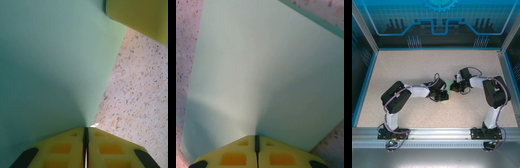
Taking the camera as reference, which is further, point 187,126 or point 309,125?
point 187,126

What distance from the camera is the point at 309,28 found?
2.34 inches

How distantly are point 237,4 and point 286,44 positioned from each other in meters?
0.033

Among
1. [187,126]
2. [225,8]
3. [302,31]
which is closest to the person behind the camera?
[302,31]

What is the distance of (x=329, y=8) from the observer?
0.054 metres

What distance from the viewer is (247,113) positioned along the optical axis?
9.4 centimetres

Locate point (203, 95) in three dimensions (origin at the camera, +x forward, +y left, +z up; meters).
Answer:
(0.120, 0.043, -0.009)

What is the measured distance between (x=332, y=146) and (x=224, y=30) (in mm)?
78

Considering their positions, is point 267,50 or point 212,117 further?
point 212,117

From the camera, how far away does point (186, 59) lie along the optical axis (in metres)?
0.124

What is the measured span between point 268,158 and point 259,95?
3.1cm

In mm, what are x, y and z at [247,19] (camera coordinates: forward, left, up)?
(76, 6, 31)

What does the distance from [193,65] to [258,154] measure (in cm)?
8.3

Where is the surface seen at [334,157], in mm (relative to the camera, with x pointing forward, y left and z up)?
(67, -31, -31)

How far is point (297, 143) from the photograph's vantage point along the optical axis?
0.077 m

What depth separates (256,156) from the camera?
2.59 inches

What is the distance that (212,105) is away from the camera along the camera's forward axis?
116 millimetres

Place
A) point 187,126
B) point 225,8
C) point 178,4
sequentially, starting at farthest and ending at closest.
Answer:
point 187,126, point 178,4, point 225,8

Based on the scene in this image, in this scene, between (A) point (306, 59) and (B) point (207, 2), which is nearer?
(A) point (306, 59)

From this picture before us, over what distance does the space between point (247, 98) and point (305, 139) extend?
37 mm

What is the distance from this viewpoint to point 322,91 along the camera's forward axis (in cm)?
6.3

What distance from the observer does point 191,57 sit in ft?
0.387

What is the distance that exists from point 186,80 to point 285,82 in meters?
0.096
